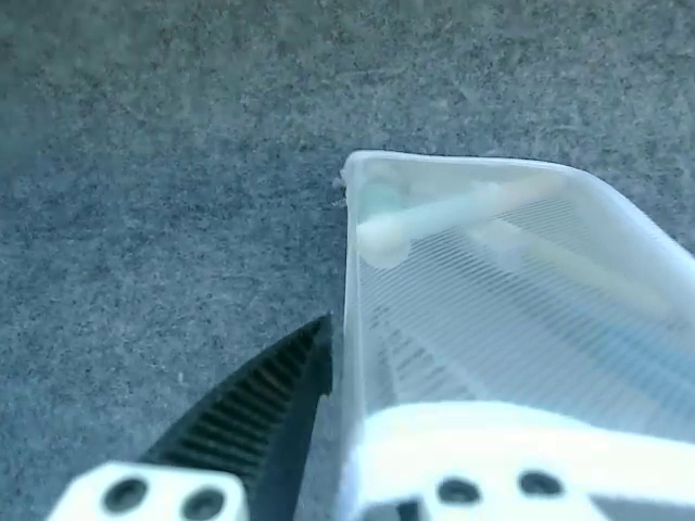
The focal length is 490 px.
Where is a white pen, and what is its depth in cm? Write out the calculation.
Position in the image: (436, 217)
Edge pixels: (359, 252), (516, 180)
Size in the image = √((516 - 359)² + (252 - 180)²) = 173 px
Real size ≈ 9.7 cm
Depth = focal length × real size / size in the image = 490 × 9.7 / 173 = 27.5 cm
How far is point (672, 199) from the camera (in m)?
0.267
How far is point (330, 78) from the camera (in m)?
0.279
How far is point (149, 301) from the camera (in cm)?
27.2
